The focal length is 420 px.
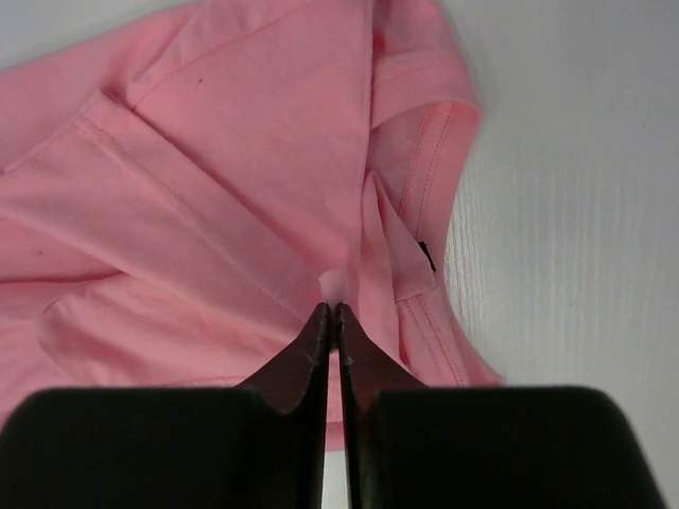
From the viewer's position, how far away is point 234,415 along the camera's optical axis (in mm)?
33

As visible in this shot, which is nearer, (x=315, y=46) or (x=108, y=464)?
(x=108, y=464)

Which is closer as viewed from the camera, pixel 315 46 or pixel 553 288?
pixel 315 46

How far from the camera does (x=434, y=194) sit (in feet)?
0.605

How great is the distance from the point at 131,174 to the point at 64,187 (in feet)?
0.115

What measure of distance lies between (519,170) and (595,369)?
105 millimetres

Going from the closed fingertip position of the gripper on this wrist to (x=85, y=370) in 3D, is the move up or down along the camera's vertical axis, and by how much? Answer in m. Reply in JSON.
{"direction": "down", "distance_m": 0.039}

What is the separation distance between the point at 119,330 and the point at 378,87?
0.568 feet

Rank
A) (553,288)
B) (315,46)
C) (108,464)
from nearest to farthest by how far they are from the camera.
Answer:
(108,464) → (315,46) → (553,288)

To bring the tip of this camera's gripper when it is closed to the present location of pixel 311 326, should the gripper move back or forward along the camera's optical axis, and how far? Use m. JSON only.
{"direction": "back", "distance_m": 0.028}

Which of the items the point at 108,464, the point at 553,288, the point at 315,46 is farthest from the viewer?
the point at 553,288

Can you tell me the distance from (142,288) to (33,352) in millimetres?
91

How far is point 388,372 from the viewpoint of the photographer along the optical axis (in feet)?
0.283

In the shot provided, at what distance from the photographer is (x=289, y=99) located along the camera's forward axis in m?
0.176

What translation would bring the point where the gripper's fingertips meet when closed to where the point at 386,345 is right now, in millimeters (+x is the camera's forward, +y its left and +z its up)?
(39, -24, -20)

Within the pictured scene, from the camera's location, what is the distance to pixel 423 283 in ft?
0.600

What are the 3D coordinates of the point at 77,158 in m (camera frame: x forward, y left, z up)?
(0.192, 0.121, 0.045)

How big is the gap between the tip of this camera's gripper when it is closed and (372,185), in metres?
0.061

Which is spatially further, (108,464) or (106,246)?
(106,246)

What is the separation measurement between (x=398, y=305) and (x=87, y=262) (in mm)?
161

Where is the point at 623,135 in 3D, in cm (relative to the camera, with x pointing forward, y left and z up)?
(17.0, -11.8, 5.0)

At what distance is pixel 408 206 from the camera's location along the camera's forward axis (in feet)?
0.610

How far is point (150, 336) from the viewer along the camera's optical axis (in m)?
0.213

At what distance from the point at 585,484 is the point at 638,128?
0.187 meters

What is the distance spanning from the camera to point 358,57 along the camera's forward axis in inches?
6.57

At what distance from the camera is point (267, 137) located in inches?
7.15

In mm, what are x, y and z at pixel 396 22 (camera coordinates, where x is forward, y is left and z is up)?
(164, -23, 93)
